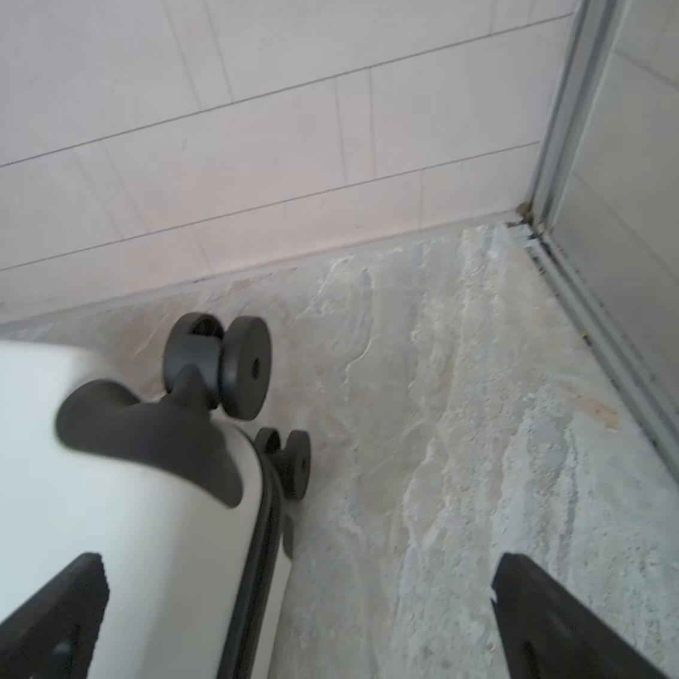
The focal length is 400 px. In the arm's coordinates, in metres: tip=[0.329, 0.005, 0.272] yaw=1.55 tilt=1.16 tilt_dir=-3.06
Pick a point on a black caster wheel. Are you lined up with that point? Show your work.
Black caster wheel: at (246, 348)
Spot straight below the gripper: (382, 649)
Offset right in the image: about -0.050 m
Offset up in the image: about 0.116 m
Image right, in the arm's axes = (cos(yaw), sin(yaw)) = (cos(1.55), sin(1.55)) = (0.021, 1.000)
Image up, in the arm's axes = (-sin(yaw), cos(yaw)) = (-1.000, 0.021)
Move = offset right * image right + offset up * image up = -0.050 * (0.021, 1.000) + 0.116 * (-1.000, 0.021) = (-0.117, -0.048) m
New position = tip + move = (0.329, 0.005) + (-0.117, -0.048) = (0.212, -0.043) m
Length of the move = sqrt((-0.117)^2 + (-0.048)^2) = 0.126 m
Lined up (within 0.02 m)? 0.126 >= 0.02, so no
